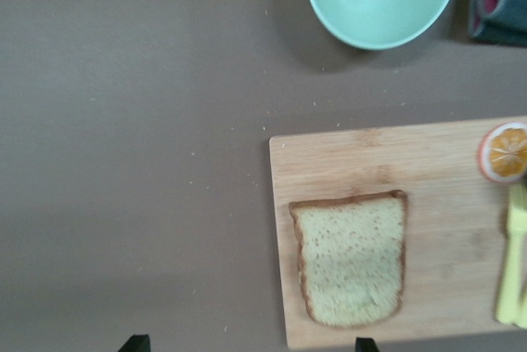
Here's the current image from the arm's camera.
Operator: Which half of the picture (right or left) would you mask so that the cutting board at (456, 240) disappears?
Robot: right
Operator: To back away from the plain brown bread slice at (350, 238), should the gripper move toward the left or right side of the image?
Robot: left
